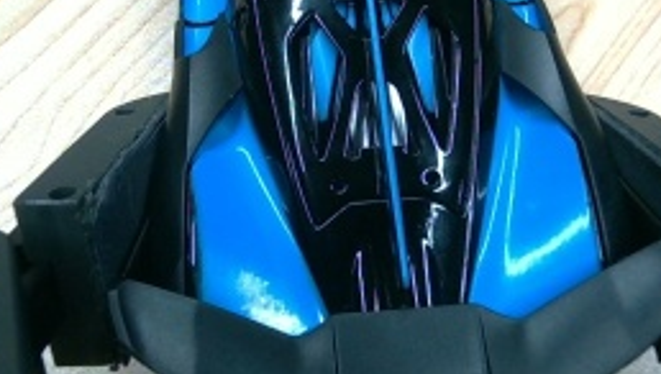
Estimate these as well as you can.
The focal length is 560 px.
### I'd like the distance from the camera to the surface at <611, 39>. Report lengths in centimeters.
12.1 centimeters.

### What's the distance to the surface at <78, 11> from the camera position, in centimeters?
12.2 centimeters.

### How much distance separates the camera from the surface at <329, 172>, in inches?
3.0 inches.

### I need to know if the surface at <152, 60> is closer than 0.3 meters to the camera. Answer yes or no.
Yes.

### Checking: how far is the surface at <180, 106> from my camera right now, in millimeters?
85 millimeters.

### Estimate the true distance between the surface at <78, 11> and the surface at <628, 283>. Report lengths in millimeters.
119 millimeters.

